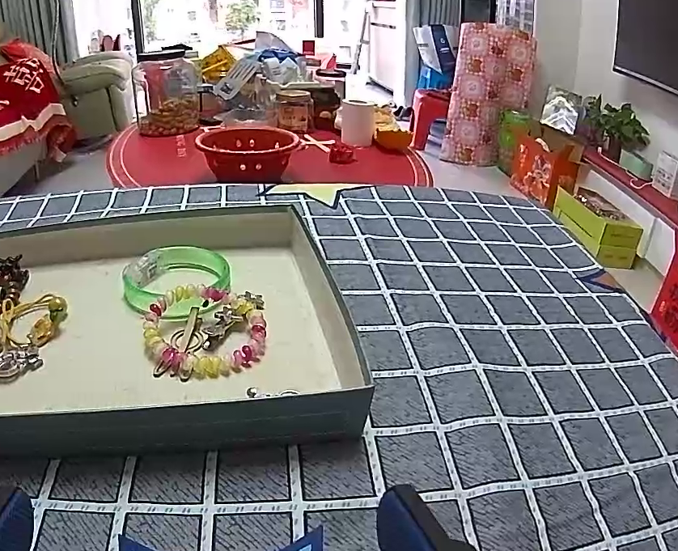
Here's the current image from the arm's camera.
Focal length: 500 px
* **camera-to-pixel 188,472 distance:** 20.8 centimetres
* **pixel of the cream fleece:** no cream fleece in view
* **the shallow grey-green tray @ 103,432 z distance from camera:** 19.5 centimetres
